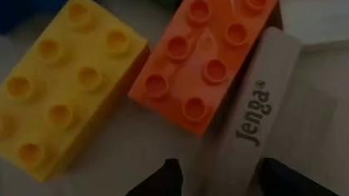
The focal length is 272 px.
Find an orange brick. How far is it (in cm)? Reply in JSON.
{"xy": [203, 53], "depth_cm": 9.4}
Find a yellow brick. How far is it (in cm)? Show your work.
Location: (53, 82)
Endpoints: (8, 160), (116, 18)
Size in the image = sqrt((116 - 8)**2 + (160 - 18)**2) = 178 px
Real size ~ 5.9 cm
Depth = focal length * real size / size in the image = 272 * 5.9 / 178 = 9.0 cm
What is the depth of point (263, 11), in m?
0.10
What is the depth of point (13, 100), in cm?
8.7
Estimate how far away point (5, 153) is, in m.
0.09
